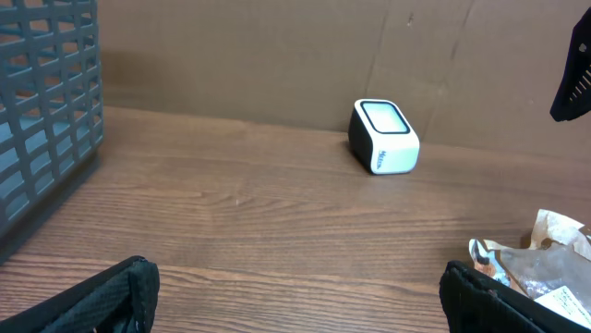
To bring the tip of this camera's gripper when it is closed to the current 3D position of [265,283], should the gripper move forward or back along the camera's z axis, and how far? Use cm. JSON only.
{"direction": "forward", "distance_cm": 19.3}

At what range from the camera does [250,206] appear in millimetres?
384

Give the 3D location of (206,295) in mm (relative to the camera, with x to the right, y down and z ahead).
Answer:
(-81, 115, 269)

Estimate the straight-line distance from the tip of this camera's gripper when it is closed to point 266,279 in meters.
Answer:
0.21

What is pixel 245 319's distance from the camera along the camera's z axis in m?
0.26

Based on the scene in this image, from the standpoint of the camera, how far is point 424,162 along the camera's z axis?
557mm

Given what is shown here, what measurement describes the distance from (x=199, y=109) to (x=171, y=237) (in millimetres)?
357

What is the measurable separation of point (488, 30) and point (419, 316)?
517 mm

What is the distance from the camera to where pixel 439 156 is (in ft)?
1.92

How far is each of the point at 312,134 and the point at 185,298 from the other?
0.40 meters

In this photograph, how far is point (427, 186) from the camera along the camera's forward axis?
48.6 centimetres

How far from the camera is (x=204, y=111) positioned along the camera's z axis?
2.021 feet

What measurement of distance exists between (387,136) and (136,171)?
0.38 m

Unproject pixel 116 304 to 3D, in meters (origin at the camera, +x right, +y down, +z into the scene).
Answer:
(-0.047, 0.036, 0.078)

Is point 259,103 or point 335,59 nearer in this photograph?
point 335,59

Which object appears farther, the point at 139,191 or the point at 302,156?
the point at 302,156

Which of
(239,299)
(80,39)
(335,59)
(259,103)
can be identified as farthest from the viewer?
(259,103)

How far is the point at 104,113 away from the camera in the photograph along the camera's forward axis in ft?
1.83

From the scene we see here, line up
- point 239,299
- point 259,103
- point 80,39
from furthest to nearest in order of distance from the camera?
1. point 259,103
2. point 80,39
3. point 239,299

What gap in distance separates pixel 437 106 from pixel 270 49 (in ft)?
1.15

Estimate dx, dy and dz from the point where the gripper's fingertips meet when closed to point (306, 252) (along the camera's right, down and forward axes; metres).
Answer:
(0.011, 0.060, 0.234)

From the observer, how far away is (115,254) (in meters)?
0.29

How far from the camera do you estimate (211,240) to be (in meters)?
0.33

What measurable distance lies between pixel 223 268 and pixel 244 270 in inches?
0.83

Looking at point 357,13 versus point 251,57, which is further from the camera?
point 251,57

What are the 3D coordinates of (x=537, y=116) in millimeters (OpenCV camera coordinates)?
(499, -106, 614)

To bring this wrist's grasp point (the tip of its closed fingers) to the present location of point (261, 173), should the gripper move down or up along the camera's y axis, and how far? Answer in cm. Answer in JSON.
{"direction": "up", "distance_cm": 2.5}
